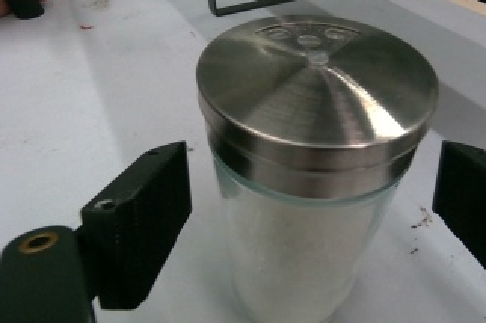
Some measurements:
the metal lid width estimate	4 cm
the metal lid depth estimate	6 cm
